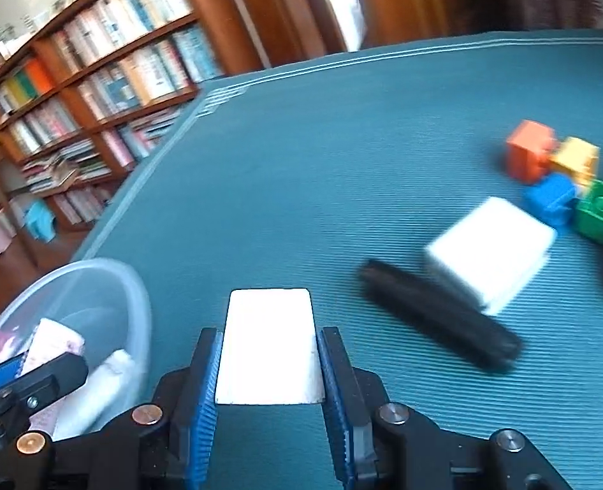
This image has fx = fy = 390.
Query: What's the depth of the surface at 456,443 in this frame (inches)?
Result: I'd say 2.8 inches.
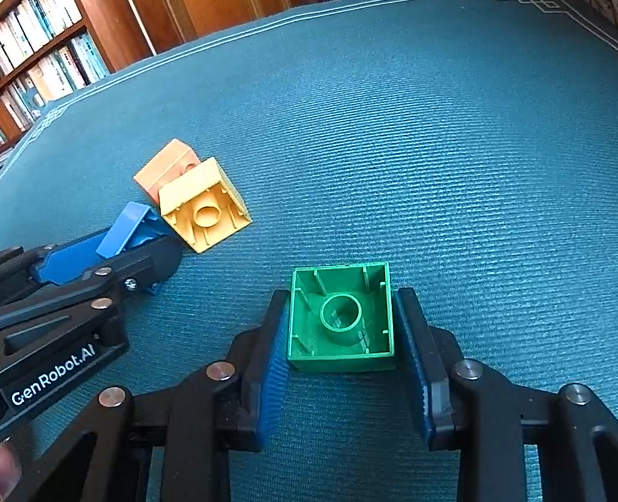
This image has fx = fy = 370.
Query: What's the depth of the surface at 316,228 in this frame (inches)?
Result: I'd say 6.2 inches.
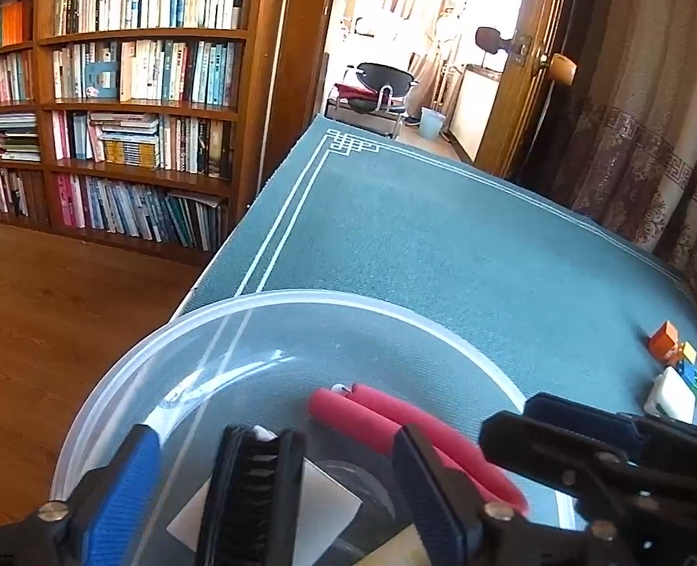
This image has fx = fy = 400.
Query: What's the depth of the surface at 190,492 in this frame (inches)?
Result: I'd say 5.5 inches.
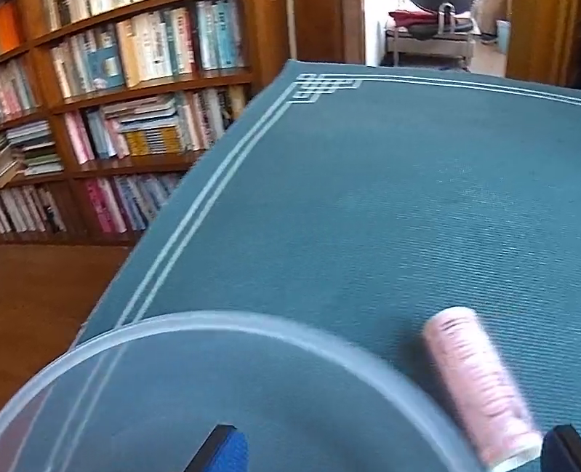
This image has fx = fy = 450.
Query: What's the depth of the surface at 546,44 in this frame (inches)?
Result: I'd say 19.5 inches.
